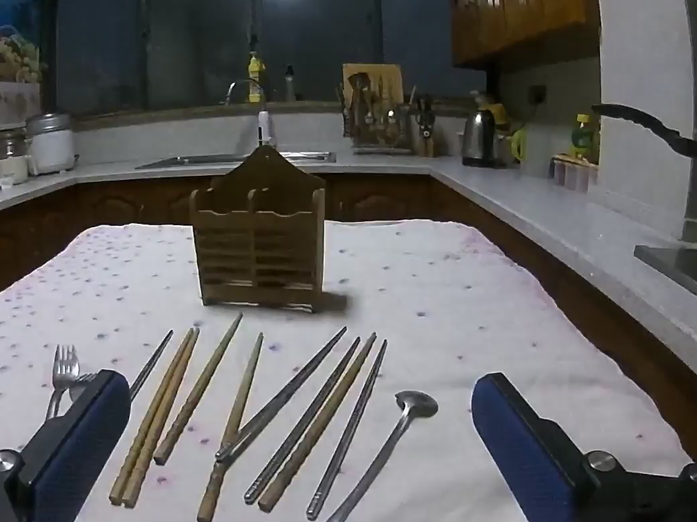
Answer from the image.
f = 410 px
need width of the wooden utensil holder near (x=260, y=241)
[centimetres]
15 cm.

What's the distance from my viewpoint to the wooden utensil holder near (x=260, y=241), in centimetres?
47 cm.

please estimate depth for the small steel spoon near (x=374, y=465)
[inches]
10 in.

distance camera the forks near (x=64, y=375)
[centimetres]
34 cm.

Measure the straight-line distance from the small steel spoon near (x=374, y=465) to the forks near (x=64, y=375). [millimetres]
289 mm.

